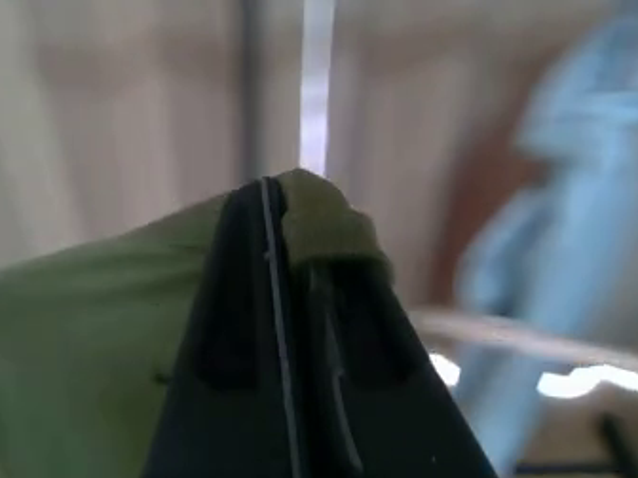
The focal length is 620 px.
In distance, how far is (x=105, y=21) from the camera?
0.77 meters

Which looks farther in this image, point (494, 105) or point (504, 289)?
point (494, 105)

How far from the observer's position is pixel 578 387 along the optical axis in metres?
1.44

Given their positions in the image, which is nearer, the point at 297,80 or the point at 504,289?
the point at 504,289

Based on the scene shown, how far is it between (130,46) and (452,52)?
0.44 metres

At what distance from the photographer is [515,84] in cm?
91.3

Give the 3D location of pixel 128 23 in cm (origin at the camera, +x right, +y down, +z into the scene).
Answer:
(-25.0, -28.4, 78.0)

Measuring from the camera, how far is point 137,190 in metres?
0.98

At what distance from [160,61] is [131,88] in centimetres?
6.0

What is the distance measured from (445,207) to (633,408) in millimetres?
684

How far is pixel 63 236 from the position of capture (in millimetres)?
1024

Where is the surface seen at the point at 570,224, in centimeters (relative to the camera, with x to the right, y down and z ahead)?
(19.1, -1.2, 50.7)

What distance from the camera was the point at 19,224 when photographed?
995 millimetres

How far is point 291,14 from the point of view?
0.80 m

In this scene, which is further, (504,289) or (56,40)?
(56,40)

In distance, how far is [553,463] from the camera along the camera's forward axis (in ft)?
4.31

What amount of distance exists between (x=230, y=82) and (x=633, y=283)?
2.823 feet

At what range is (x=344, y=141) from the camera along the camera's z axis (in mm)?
946

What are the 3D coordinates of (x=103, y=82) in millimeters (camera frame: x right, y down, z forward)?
(-302, -221, 832)

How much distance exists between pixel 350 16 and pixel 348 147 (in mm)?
210

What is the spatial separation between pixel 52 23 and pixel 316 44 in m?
0.35

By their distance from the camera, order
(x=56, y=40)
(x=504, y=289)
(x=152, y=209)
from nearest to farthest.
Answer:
(x=504, y=289) < (x=56, y=40) < (x=152, y=209)

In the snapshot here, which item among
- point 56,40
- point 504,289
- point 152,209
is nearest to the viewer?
point 504,289
